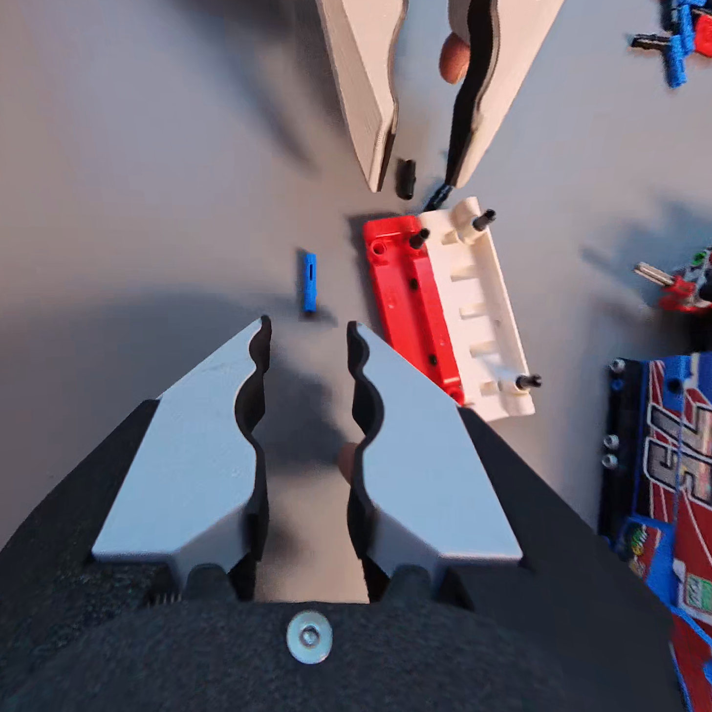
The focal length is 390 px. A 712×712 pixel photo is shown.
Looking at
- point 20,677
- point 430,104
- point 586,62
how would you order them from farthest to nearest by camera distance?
point 586,62 → point 430,104 → point 20,677

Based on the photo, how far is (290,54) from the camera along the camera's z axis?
173 millimetres

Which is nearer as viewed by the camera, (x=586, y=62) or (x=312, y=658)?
(x=312, y=658)

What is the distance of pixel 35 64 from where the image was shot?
149 mm

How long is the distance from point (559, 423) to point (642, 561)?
54 millimetres

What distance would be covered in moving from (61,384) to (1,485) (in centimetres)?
4.1

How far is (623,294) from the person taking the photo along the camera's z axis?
0.192 m

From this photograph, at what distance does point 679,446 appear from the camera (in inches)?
6.27

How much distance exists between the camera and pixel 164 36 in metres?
0.162

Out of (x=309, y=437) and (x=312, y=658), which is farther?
(x=309, y=437)

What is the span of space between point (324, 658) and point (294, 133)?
0.182 m

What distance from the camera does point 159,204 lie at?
15.3cm

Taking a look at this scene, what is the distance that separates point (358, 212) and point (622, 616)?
0.501 ft

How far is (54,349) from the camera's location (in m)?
0.137

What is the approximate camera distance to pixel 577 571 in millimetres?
65

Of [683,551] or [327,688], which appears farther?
[683,551]

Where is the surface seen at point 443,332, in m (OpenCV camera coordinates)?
(0.034, -0.010, 0.164)

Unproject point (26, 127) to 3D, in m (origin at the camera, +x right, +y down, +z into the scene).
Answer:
(-0.133, -0.092, 0.145)

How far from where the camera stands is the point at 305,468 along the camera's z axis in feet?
0.499

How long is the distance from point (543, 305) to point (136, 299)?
171 millimetres

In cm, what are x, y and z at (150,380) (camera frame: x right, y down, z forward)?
(-8.1, 0.9, 14.4)

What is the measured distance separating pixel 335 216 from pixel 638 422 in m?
0.152

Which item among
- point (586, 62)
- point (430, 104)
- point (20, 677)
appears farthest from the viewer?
point (586, 62)
